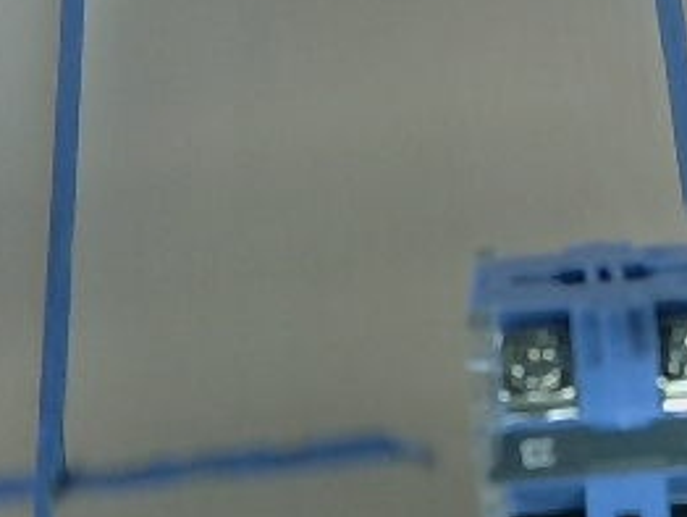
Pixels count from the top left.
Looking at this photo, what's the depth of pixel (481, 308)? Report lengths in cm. approx. 14.0 cm
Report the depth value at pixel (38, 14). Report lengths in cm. approx. 55.2 cm
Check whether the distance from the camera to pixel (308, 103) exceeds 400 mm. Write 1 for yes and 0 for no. 1
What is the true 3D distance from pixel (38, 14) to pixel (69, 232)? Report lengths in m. approx. 0.109 m
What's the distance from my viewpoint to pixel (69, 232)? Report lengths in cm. approx. 50.3 cm
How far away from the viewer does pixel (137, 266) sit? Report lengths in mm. approx. 489 mm
